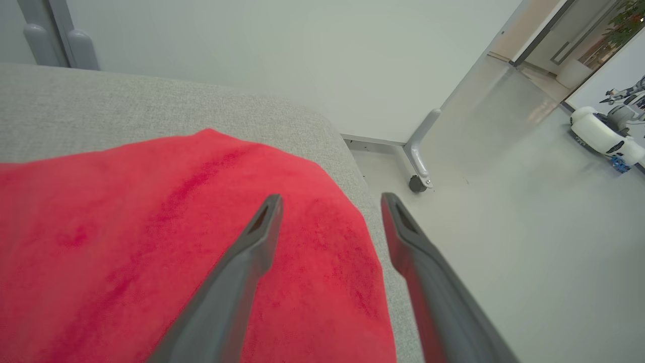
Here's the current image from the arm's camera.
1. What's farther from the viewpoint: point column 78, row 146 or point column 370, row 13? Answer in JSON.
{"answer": "point column 370, row 13"}
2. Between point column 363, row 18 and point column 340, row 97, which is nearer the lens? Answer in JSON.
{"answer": "point column 363, row 18"}
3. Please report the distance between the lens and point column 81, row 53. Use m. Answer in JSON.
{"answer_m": 0.51}
